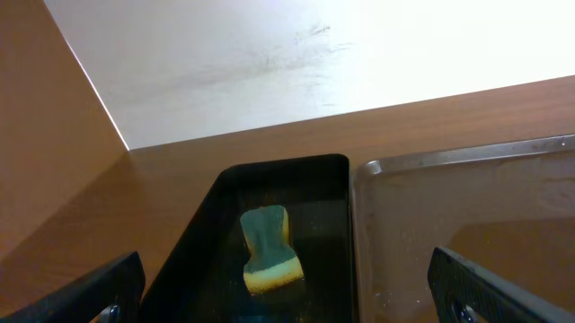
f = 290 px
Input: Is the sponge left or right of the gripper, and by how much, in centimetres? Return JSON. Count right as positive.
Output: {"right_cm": -1.6}
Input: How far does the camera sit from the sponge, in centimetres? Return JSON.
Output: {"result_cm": 28.9}
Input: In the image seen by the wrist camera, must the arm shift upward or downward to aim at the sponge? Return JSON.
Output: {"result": "down"}
